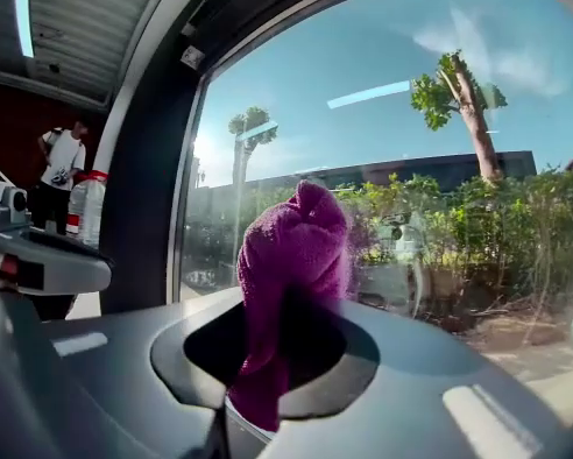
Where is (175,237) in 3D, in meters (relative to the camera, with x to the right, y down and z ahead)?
(-0.215, 0.020, 0.308)

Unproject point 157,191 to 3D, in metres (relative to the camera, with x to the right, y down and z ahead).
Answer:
(-0.244, -0.066, 0.281)

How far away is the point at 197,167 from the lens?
31.5 cm

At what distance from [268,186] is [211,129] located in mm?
191

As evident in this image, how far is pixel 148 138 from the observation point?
251 millimetres

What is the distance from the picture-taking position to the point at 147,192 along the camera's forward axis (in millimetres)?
268

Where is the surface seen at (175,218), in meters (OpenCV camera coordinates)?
(-0.215, -0.017, 0.305)

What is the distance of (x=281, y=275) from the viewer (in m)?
0.093

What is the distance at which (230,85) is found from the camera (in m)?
0.276

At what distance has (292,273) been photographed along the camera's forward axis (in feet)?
0.306

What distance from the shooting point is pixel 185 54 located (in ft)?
0.775

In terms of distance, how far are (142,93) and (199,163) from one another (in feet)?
0.633

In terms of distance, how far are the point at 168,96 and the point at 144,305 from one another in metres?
0.434

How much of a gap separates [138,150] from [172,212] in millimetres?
138

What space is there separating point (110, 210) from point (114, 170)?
7.3 cm

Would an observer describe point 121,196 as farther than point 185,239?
No

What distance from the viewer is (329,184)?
207 mm

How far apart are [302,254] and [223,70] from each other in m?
0.431

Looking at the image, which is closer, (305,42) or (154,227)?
(305,42)

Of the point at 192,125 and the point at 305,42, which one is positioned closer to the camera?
the point at 305,42

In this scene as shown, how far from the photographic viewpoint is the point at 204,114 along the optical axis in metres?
0.309
